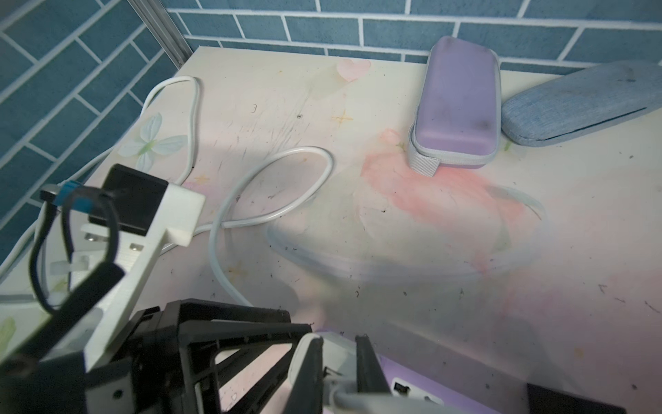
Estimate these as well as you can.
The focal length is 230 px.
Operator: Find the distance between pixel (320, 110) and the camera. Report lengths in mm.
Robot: Estimated at 326 mm.
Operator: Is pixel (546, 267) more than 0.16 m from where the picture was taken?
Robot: yep
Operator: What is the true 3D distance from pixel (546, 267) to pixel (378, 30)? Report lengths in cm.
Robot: Around 33.2 cm.
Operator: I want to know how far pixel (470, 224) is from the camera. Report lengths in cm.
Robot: It's roughly 22.6 cm from the lens.
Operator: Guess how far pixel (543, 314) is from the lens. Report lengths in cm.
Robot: Approximately 18.7 cm.
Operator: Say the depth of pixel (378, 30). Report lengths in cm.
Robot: Estimated at 32.6 cm.
